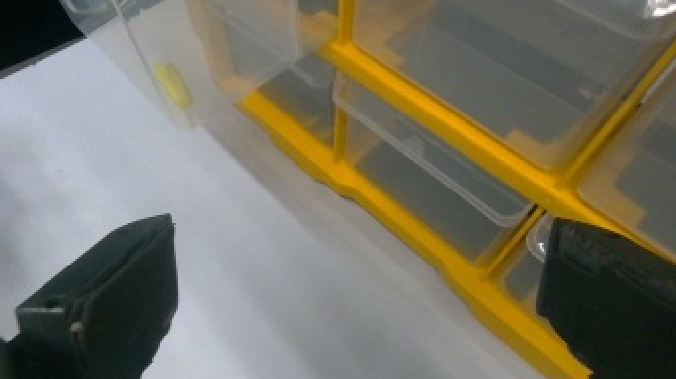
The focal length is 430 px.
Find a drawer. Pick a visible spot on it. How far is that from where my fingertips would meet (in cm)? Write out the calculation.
Where the fingertips would meet: at (347, 239), depth ~ 11.2 cm
Drawer: at (467, 206), depth ~ 21.6 cm
Ahead = object depth - fingertip depth = 21.6 - 11.2 = 10.4 cm
Right of the fingertips ~ 6.9 cm
Down from the fingertips ~ -1.1 cm
Distance = sqrt(ahead**2 + right**2 + down**2) = sqrt(10.4**2 + 6.9**2 + (-1.1)**2) = 12.5 cm
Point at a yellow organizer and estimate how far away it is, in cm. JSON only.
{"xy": [475, 279], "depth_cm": 24.9}
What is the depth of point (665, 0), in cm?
10.4
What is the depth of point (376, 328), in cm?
26.2
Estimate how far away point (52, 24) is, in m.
1.123
